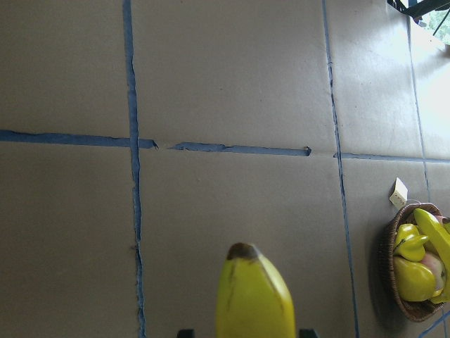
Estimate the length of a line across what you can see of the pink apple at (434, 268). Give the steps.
Real size ≈ 6.4 cm
Edges: (426, 253), (444, 284)
Apparent size = √((444 − 426)² + (284 − 253)²) = 36 px
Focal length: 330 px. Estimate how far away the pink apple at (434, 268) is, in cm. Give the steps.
Depth = focal length × real size ÷ apparent size = 330 × 6.4 ÷ 36 = 58.7 cm
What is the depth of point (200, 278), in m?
0.383
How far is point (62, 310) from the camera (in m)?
0.290
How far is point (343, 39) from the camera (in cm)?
65.7
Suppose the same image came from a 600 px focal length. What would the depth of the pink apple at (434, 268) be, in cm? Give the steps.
Depth = focal length × real size ÷ apparent size = 600 × 6.4 ÷ 36 = 106.7 cm
